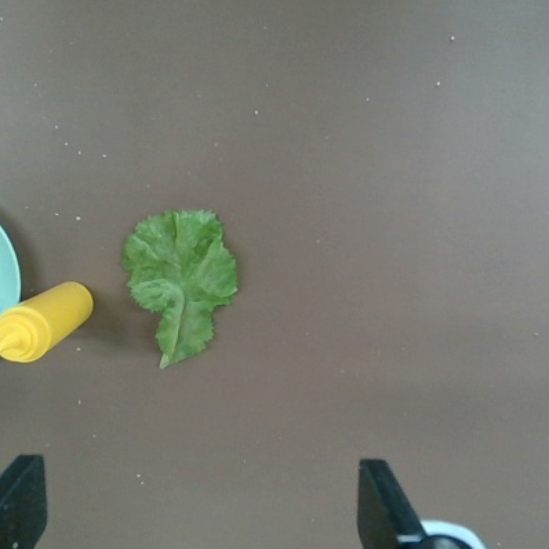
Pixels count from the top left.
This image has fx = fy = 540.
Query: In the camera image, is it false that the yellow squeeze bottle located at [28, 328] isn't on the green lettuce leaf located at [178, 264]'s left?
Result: yes
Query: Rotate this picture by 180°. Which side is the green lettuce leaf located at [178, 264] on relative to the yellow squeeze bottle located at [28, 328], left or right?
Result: left
